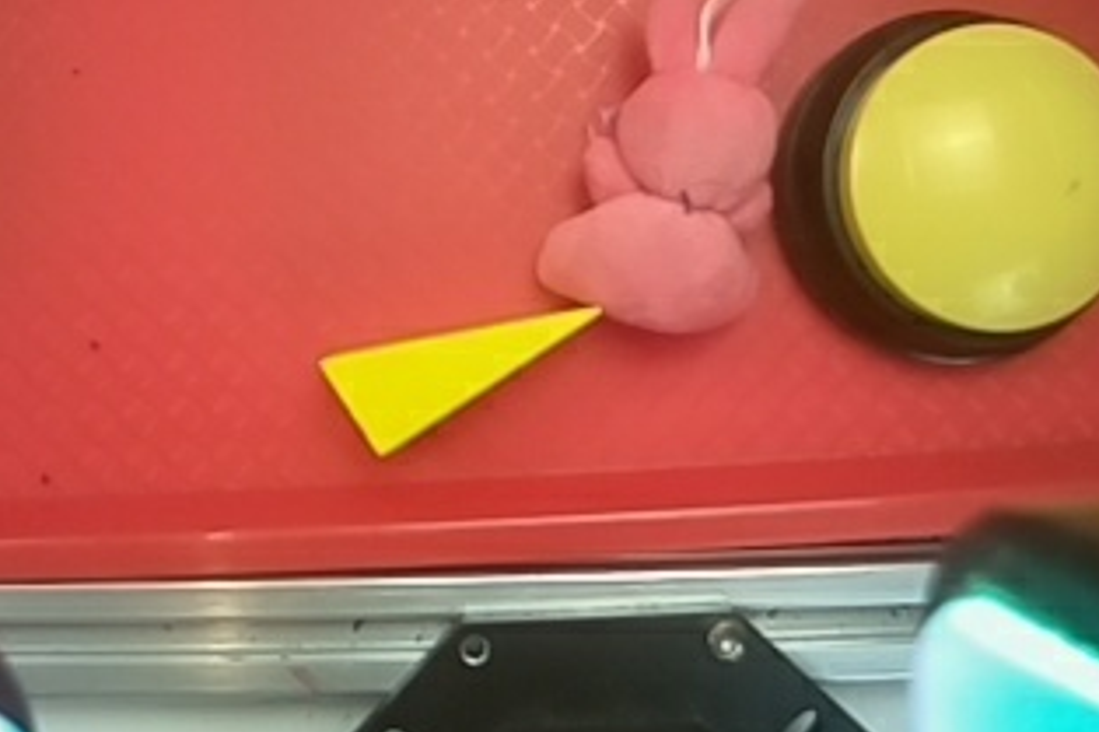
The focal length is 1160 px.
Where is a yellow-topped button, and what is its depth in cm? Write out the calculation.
Pixel: (995, 162)
Edge pixels: (975, 329), (1012, 26)
Apparent span = sqrt((1012 - 975)^2 + (329 - 26)^2) = 305 px
Real span: about 6.9 cm
Distance from the camera = focal length * real span / apparent span = 1160 * 6.9 / 305 = 26.2 cm
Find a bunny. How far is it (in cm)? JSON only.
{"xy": [677, 162], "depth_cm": 25.7}
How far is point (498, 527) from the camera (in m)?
0.27
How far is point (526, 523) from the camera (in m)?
0.27
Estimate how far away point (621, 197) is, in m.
0.26
